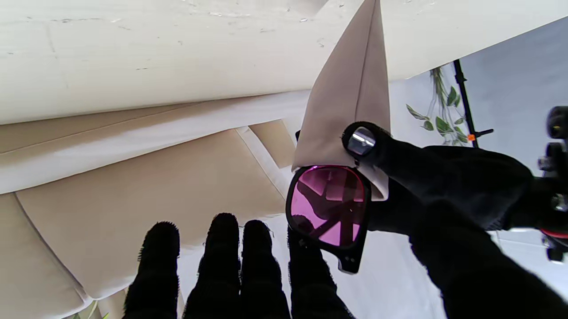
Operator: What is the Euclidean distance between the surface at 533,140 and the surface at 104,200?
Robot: 1.368 metres
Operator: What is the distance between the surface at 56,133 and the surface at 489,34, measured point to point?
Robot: 0.873 metres
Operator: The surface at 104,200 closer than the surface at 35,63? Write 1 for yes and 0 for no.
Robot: 0
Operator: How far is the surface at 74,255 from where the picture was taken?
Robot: 0.379 metres
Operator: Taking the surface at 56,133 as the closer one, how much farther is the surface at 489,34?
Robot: 0.146 metres
